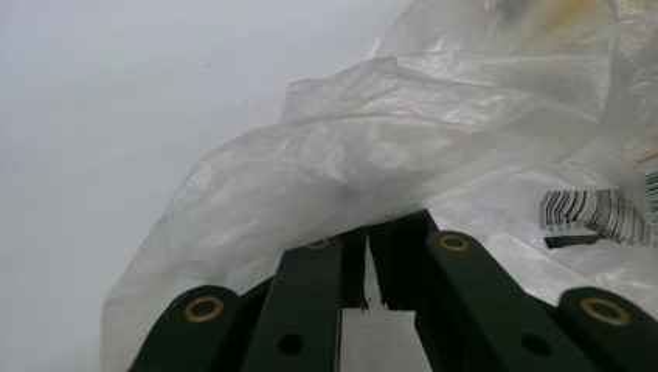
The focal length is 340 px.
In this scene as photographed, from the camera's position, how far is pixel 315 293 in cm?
6.1

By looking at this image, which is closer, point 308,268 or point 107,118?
point 308,268

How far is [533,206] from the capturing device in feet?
0.363

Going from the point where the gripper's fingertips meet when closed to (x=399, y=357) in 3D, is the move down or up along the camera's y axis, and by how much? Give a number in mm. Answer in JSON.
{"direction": "down", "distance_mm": 43}

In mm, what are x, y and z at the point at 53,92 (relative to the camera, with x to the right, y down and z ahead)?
(-97, -33, 118)

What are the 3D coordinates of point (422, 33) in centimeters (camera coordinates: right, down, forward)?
(4.1, -6.6, 14.5)

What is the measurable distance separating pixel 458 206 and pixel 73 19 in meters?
0.159

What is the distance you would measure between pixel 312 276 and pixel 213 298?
0.062 feet

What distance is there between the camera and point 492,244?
0.102 m

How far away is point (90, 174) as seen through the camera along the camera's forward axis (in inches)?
4.30

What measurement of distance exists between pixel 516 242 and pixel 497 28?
3.97 inches

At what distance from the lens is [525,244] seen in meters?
0.102

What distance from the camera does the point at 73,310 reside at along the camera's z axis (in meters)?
0.095

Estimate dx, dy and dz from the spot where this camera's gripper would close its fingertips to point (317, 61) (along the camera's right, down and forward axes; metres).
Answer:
(-0.015, -0.053, 0.026)

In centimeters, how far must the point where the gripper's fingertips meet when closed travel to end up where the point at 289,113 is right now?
3.5

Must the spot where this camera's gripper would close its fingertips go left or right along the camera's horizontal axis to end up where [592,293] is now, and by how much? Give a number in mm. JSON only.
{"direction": "right", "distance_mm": 38}

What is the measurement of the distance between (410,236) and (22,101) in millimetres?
136

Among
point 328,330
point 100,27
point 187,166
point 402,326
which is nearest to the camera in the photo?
point 328,330

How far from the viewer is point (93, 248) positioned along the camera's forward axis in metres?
0.101

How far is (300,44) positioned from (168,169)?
0.241 feet

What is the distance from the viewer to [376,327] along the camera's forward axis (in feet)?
0.281

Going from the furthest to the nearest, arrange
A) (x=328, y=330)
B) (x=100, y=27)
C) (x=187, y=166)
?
(x=100, y=27) > (x=187, y=166) > (x=328, y=330)

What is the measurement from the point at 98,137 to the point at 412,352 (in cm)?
12.0

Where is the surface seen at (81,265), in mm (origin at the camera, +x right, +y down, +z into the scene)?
(-74, 24, 99)

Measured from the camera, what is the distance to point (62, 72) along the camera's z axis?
0.397ft

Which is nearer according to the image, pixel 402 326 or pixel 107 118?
pixel 402 326

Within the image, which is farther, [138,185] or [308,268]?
[138,185]
